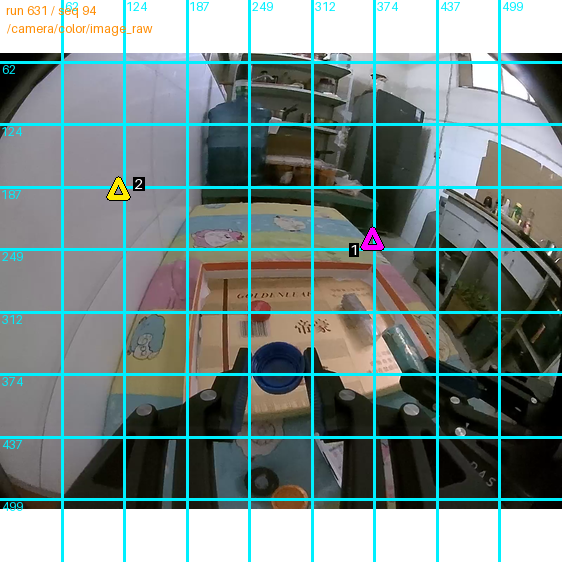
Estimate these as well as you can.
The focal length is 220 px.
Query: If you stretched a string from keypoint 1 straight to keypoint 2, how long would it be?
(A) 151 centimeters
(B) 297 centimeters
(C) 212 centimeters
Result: C
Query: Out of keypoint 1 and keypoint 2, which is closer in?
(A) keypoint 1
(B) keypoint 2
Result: B
